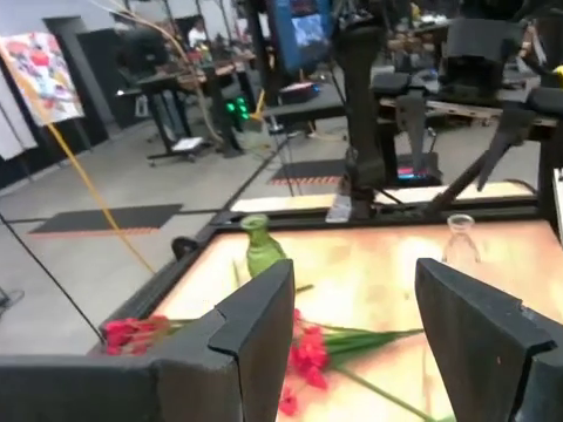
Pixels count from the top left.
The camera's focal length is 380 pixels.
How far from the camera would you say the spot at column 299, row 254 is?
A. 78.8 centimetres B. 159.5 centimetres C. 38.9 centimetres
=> A. 78.8 centimetres
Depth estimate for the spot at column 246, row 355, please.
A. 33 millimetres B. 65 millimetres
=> B. 65 millimetres
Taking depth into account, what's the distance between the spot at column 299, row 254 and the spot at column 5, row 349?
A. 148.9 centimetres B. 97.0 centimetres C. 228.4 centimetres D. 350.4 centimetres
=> C. 228.4 centimetres
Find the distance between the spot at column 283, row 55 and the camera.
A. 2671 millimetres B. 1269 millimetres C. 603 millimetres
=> B. 1269 millimetres
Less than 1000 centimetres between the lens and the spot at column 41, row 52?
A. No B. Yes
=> B. Yes
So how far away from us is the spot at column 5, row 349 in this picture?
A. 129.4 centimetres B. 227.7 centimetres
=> B. 227.7 centimetres
